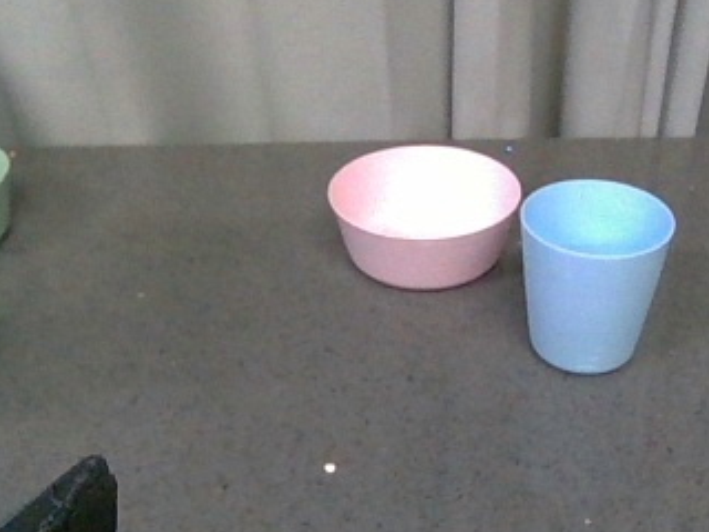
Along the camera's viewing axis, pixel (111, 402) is 46.8 centimeters out.
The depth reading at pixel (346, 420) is 44.6 centimeters.
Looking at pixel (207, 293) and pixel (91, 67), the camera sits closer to pixel (207, 293).
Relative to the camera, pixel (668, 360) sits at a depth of 47.3 centimeters.
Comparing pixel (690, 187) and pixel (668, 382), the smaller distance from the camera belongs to pixel (668, 382).
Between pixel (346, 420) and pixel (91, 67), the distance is 40.5 centimeters.
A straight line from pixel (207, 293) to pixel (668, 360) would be 27.5 centimeters long.
